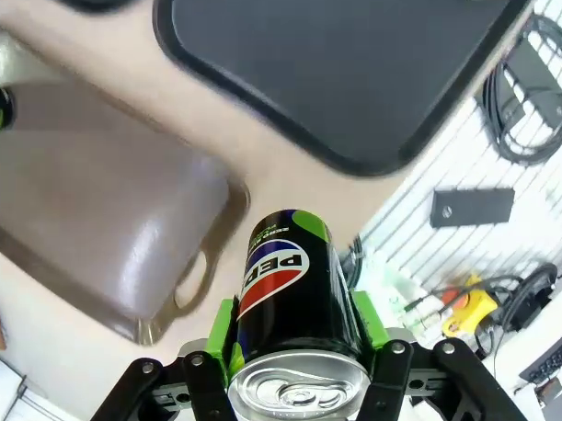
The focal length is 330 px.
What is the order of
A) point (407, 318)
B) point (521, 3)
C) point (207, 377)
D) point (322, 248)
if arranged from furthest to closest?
point (407, 318) > point (521, 3) > point (322, 248) > point (207, 377)

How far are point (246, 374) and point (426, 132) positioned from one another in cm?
26.5

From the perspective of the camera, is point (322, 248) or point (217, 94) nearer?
point (322, 248)

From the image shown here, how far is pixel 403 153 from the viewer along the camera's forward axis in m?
0.290

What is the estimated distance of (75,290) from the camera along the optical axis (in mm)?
380

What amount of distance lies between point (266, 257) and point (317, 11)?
208mm

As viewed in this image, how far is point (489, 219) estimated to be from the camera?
477 millimetres

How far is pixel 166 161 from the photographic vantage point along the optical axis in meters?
0.301

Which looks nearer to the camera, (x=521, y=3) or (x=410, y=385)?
(x=410, y=385)

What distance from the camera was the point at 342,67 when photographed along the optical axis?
0.258m

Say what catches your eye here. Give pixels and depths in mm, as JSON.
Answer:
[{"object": "black can", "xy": [294, 308], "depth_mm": 109}, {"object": "brown tray", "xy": [107, 225], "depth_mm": 337}]

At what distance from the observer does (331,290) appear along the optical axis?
12.3 cm

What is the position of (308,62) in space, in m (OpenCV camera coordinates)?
(0.023, -0.123, 0.257)

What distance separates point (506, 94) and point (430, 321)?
40.9 cm

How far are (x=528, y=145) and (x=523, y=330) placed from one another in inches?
16.55

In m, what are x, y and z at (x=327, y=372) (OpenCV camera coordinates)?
(0.015, 0.050, 0.095)

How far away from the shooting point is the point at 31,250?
1.182ft

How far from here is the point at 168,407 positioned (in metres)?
0.093
